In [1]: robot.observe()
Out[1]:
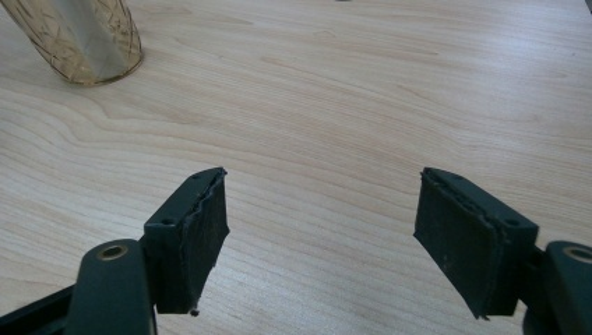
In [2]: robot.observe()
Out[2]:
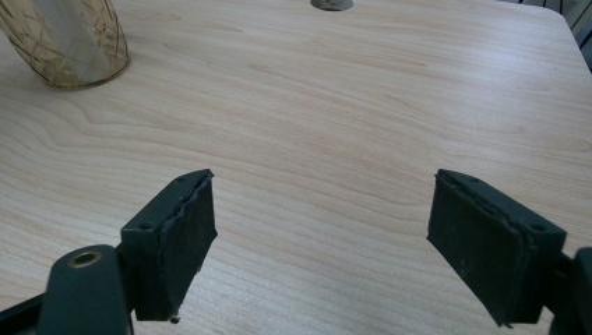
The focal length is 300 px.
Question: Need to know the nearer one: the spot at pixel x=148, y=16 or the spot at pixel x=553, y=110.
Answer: The spot at pixel x=553, y=110.

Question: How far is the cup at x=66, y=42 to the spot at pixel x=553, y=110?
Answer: 356 millimeters.

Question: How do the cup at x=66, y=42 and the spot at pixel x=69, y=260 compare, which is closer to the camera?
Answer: The spot at pixel x=69, y=260.

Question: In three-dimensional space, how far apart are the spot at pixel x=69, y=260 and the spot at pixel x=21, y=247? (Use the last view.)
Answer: 126 millimeters.

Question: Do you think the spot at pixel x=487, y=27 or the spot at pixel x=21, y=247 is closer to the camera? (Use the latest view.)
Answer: The spot at pixel x=21, y=247.

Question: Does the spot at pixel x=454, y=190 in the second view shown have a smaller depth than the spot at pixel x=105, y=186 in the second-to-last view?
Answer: Yes.

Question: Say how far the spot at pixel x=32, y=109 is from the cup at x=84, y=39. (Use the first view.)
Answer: 66 millimeters.

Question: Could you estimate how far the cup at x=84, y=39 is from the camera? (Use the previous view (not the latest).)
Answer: 215 millimeters.

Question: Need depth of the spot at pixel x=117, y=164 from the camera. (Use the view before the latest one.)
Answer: 190 millimeters.

